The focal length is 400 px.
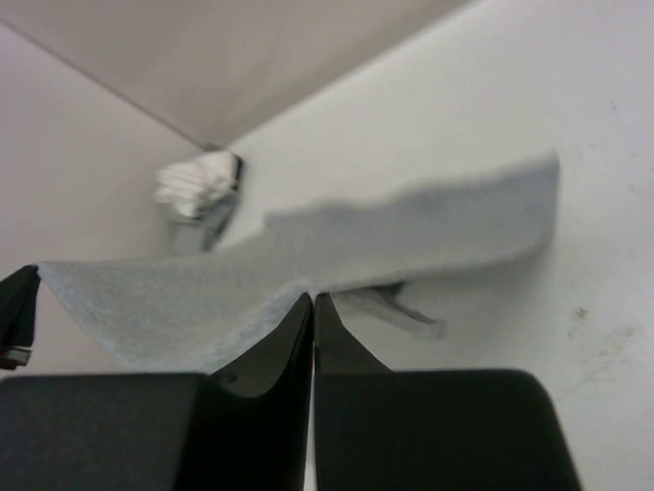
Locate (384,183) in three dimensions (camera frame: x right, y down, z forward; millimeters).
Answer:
(71, -83, 509)

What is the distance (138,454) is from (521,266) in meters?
0.372

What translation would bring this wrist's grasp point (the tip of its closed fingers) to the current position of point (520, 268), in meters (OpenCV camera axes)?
(0.174, -0.002, 0.204)

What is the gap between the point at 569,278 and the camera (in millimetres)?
323

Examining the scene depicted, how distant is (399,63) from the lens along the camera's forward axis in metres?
0.582

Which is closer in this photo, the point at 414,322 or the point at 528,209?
the point at 528,209

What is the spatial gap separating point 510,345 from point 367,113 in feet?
1.282

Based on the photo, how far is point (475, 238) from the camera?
1.238 feet

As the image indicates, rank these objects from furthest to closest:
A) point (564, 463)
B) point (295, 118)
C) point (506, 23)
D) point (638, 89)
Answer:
point (295, 118)
point (506, 23)
point (638, 89)
point (564, 463)

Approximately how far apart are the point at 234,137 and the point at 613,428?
32.65 inches

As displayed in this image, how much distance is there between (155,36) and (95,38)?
11.8 centimetres

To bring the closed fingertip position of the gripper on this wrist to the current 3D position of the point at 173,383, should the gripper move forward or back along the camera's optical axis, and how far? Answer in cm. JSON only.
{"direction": "back", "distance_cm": 11.5}

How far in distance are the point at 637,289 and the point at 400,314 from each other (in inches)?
7.99

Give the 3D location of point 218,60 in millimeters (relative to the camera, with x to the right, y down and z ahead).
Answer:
(-194, -330, 701)

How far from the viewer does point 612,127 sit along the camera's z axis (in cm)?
34.3

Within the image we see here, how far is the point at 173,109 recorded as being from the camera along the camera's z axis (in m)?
0.850

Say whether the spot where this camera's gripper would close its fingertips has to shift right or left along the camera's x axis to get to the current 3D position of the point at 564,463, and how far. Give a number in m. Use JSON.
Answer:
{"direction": "right", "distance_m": 0.022}

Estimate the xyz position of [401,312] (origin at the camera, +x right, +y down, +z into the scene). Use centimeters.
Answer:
(7.5, 6.6, 42.0)

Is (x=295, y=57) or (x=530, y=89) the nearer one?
(x=530, y=89)

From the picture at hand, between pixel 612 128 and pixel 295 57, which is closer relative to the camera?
pixel 612 128

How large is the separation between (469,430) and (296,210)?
1.952 feet

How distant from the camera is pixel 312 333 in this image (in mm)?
111

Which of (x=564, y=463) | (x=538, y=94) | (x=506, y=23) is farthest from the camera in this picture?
(x=506, y=23)

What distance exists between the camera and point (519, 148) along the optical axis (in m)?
0.397

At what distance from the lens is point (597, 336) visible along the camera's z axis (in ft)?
0.969

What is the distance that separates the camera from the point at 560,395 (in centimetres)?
29.7

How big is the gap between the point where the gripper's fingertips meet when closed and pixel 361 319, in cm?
31.3
